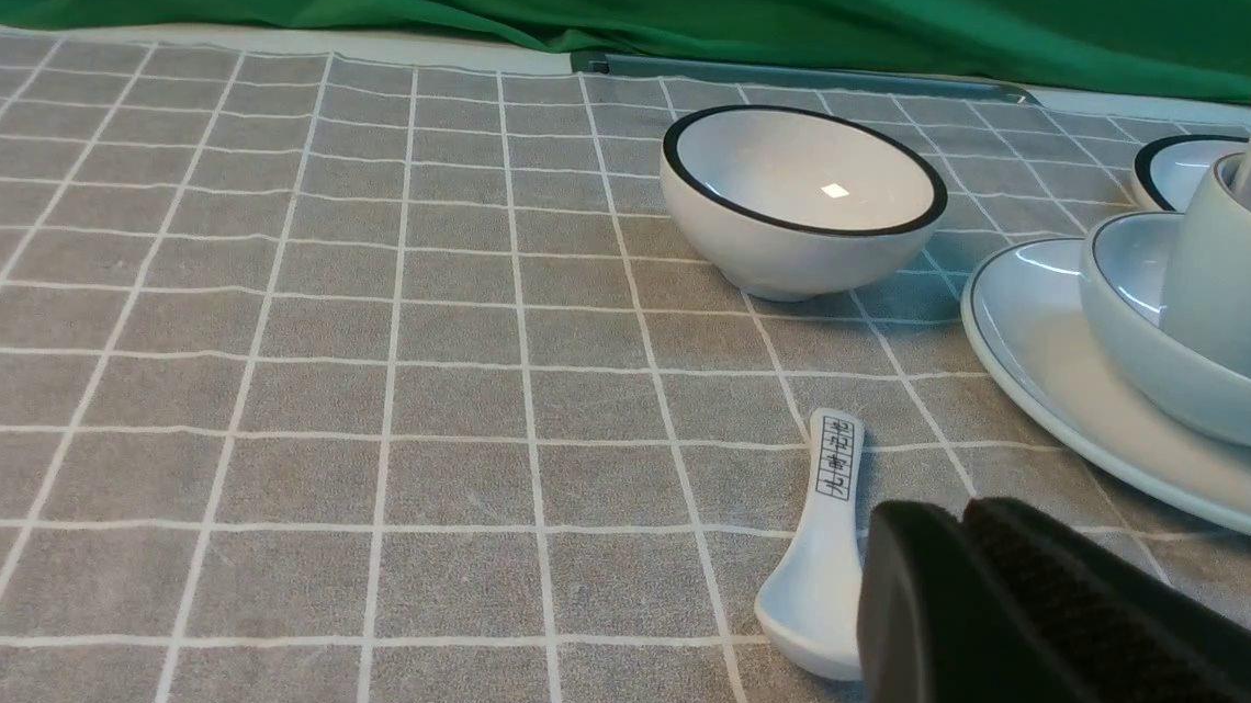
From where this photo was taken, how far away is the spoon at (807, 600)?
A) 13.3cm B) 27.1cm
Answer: B
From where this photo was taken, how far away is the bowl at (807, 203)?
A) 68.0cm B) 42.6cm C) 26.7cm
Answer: B
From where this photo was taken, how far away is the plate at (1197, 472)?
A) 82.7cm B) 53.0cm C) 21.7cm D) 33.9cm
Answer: D
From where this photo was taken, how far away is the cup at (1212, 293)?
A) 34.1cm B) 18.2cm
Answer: A
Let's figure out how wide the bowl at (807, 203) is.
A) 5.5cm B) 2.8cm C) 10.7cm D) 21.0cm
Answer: C
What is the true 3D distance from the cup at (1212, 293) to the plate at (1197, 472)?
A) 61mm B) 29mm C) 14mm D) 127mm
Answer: A
